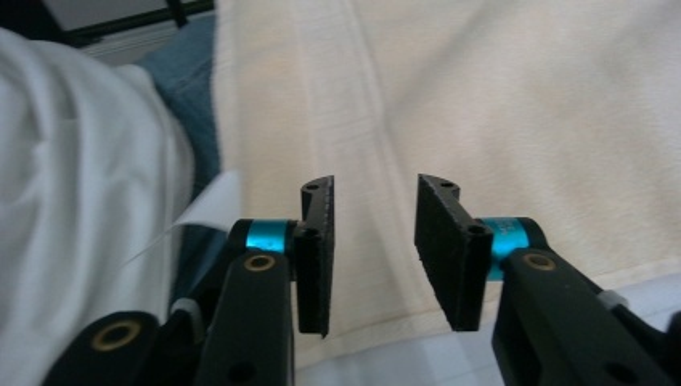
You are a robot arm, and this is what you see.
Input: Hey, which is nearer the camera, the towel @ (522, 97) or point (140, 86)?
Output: towel @ (522, 97)
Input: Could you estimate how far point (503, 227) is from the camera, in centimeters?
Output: 7.9
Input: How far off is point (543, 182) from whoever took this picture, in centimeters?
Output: 16.9
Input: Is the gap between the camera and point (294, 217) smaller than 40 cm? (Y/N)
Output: Y.
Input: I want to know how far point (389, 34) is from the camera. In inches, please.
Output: 9.0
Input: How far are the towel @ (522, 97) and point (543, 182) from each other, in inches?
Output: 2.1
